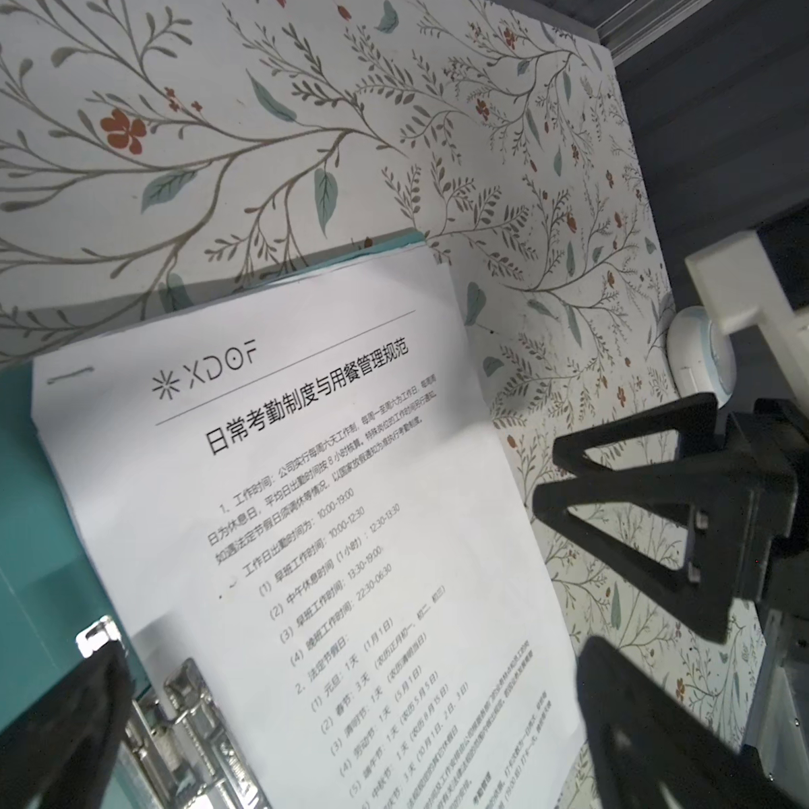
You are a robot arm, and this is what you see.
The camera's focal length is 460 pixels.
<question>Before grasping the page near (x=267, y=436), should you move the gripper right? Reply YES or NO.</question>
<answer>NO</answer>
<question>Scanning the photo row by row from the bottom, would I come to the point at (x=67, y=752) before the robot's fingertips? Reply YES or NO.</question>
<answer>YES</answer>
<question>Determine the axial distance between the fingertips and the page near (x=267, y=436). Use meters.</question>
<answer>0.099 meters</answer>
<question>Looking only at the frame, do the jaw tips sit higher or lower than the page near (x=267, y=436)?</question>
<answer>lower</answer>
